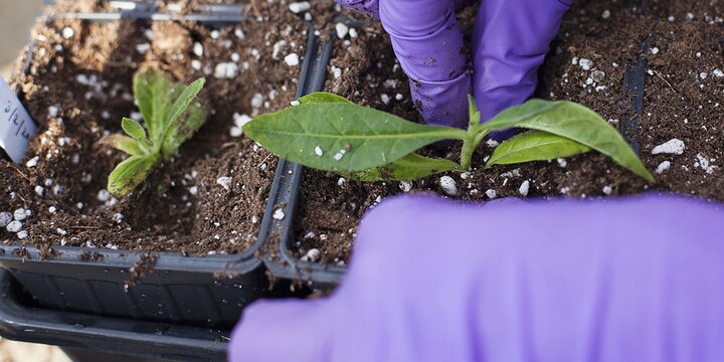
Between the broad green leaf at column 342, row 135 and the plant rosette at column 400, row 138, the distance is 0.015 m.
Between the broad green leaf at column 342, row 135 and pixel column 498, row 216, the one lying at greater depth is the broad green leaf at column 342, row 135.
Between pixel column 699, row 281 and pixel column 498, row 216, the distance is 0.045 m.
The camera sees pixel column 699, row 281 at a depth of 0.237 m.
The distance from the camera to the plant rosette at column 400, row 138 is 0.289 m.
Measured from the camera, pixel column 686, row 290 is 0.237 m away.
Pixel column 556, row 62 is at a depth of 0.329 m.
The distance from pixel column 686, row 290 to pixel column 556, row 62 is 0.110 m.
